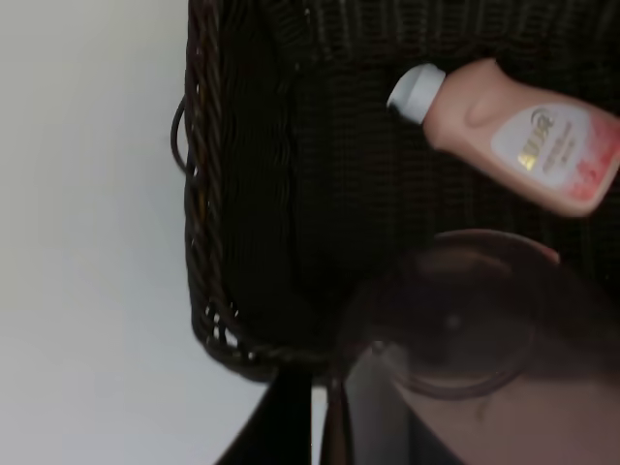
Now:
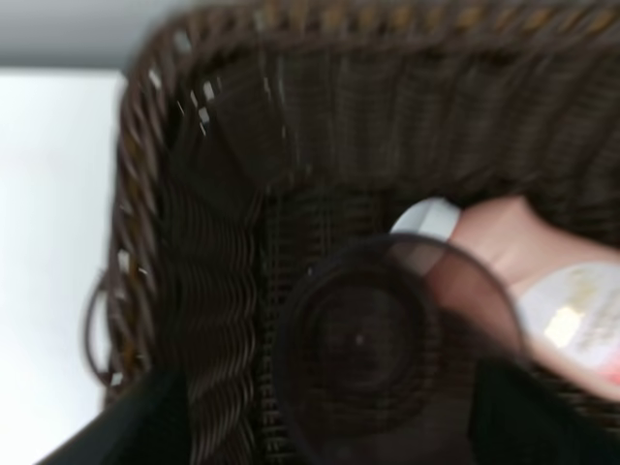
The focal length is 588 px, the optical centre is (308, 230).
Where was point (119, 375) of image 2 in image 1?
[196, 168]
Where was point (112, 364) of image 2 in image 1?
[192, 161]
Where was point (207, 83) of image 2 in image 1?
out of view
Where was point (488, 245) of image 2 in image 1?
[466, 95]
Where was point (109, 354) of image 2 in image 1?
[190, 153]
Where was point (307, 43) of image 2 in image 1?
out of view
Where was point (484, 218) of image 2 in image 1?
[466, 74]
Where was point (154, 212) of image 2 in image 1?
[218, 56]
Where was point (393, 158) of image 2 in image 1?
[395, 33]
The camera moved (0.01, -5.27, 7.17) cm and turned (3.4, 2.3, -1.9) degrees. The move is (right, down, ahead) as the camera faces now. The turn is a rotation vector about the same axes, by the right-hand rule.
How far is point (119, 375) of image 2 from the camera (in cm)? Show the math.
Match in image 1: (196, 168)
Lens distortion: small
With the camera's turn undone = (196, 168) rotated by (-3.4, -2.3, 1.9) degrees = (173, 199)
Shift in y = 199 - 375 = -176 px
Pixels from centre = 199 - 230 = -31 px
Depth = (focal length * move down - pixels from centre * move ahead) / shift = (588 * (-5.27) - (-31) * 7.17) / (-176) = (-3098.76 - (-222.27)) / (-176) = -2876.49 / (-176) = 16.3 cm
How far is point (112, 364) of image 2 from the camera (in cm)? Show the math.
Match in image 1: (192, 161)
Lens distortion: small
With the camera's turn undone = (192, 161) rotated by (-3.4, -2.3, 1.9) degrees = (170, 192)
Shift in y = 192 - 364 = -172 px
Pixels from centre = 192 - 230 = -38 px
Depth = (focal length * move down - pixels from centre * move ahead) / shift = (588 * (-5.27) - (-38) * 7.17) / (-172) = (-3098.76 - (-272.46)) / (-172) = -2826.3 / (-172) = 16.4 cm
